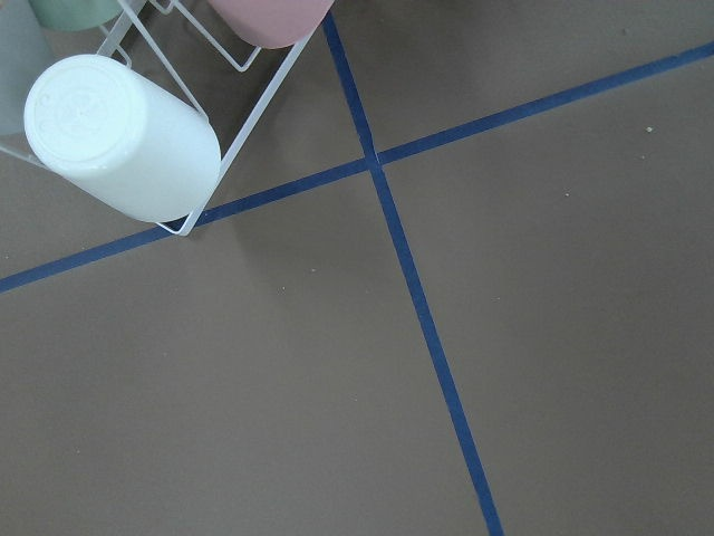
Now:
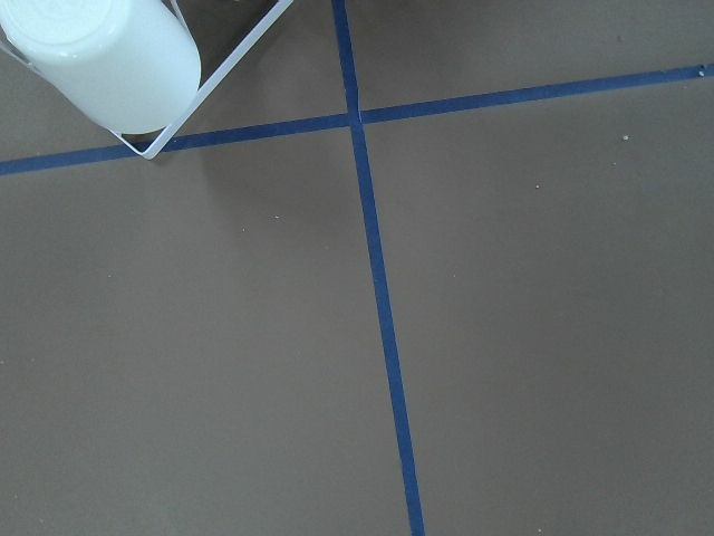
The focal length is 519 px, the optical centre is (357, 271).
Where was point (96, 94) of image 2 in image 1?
[128, 194]
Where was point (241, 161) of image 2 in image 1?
[271, 222]
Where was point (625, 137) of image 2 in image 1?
[648, 129]
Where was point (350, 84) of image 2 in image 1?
[363, 129]
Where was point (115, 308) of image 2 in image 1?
[175, 383]
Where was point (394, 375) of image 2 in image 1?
[455, 408]
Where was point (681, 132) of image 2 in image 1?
[706, 113]
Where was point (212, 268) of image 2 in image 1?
[260, 330]
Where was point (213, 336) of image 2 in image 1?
[271, 396]
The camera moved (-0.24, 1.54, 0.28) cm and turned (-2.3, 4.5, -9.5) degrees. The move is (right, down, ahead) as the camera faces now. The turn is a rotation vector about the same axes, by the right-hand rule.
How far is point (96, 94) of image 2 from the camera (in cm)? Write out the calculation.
Same point in image 1: (128, 194)
Lens distortion: small
Corrected for the turn = (128, 194) rotated by (2.3, -4.5, 9.5) degrees = (94, 127)
Parallax in y = 127 - 94 = 33 px
Pixels from centre = 127 - 271 = -144 px
Depth = (focal length × move down - pixels from centre × move ahead) / parallax = (519 × 1.54 - (-144) × 0.28) / 33 = (799.26 - (-40.32)) / 33 = 839.58 / 33 = 25.4 cm
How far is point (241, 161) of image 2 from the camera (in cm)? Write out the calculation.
Same point in image 1: (271, 222)
Lens distortion: small
Corrected for the turn = (271, 222) rotated by (2.3, -4.5, 9.5) degrees = (239, 183)
Parallax in y = 183 - 161 = 22 px
Pixels from centre = 183 - 271 = -88 px
Depth = (focal length × move down - pixels from centre × move ahead) / parallax = (519 × 1.54 - (-88) × 0.28) / 22 = (799.26 - (-24.64)) / 22 = 823.9 / 22 = 37.4 cm
